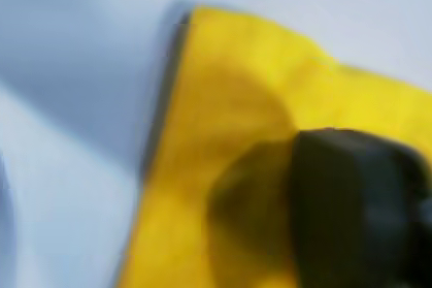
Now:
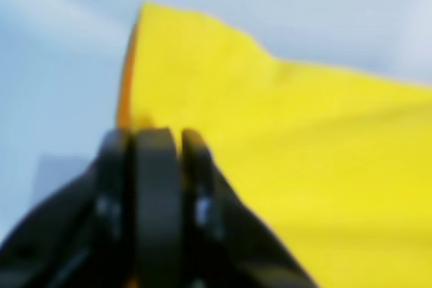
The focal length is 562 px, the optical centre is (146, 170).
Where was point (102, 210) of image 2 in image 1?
on the gripper
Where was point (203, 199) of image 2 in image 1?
on the gripper
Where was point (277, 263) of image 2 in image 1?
on the gripper
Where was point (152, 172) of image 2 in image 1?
on the gripper
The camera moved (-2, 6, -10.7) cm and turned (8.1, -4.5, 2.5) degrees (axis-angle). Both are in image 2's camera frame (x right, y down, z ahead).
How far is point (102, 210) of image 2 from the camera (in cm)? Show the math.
Match in image 1: it moves with the camera, so can't triangulate
Depth ≈ 9.2 cm
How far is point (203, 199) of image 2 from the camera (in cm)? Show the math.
Match in image 1: it moves with the camera, so can't triangulate
Depth ≈ 9.4 cm
